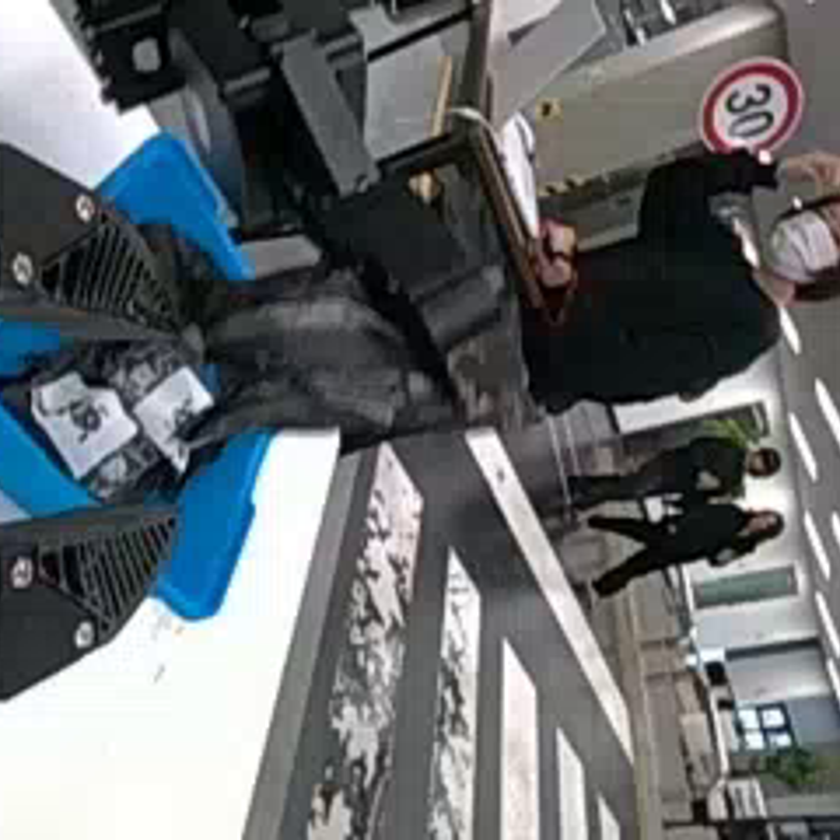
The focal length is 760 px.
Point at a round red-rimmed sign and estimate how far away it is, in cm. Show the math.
Position in the image: (750, 110)
Edges: (706, 98), (800, 111)
Apparent size = sqrt((800 - 706)^2 + (111 - 98)^2) = 95 px
True size: about 41.6 cm
Distance from the camera = focal length * true size / apparent size = 760 * 41.6 / 95 = 332.8 cm
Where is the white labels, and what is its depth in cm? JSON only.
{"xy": [82, 421], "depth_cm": 48.3}
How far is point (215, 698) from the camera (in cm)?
59.4
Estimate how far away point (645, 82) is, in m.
6.123
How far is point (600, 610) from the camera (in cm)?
682.1
